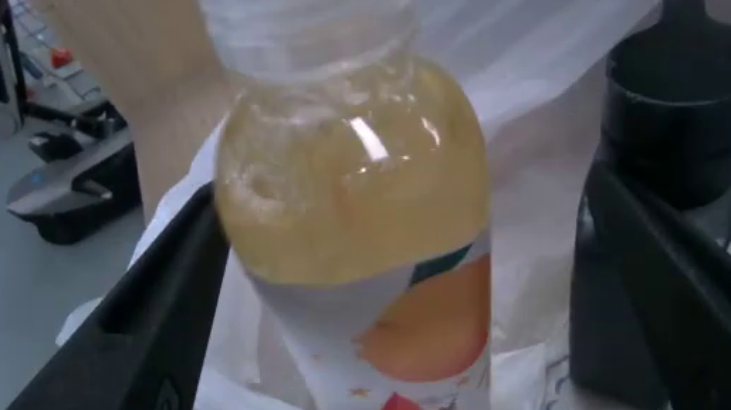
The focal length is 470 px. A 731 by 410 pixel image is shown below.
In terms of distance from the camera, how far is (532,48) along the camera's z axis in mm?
231

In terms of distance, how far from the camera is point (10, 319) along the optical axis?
131.7 cm

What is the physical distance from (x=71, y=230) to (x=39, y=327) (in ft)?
1.054

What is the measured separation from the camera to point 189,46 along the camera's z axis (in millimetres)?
491

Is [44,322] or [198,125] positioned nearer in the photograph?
[198,125]

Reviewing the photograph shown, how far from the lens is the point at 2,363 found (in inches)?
47.73

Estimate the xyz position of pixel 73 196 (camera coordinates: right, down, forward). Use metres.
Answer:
(-0.896, -0.026, 1.428)

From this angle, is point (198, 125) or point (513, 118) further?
point (198, 125)

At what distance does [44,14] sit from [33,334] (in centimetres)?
116.0

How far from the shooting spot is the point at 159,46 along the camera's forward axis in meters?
0.479

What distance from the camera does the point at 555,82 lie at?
0.763 ft

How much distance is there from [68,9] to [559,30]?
16.94 inches

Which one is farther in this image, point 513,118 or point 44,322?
point 44,322

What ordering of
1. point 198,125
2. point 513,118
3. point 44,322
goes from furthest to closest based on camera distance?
point 44,322
point 198,125
point 513,118

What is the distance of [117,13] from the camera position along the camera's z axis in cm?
44.8

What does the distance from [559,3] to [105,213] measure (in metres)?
1.594

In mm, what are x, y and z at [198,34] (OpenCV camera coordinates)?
(-175, -178, 488)

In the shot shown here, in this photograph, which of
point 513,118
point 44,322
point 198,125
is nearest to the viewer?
point 513,118

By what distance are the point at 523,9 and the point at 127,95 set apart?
0.412m

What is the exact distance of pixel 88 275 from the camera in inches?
53.93

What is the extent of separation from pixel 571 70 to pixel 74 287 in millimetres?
1500

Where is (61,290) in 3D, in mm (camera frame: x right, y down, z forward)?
(-888, 250, 1359)

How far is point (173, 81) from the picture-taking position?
46.5cm
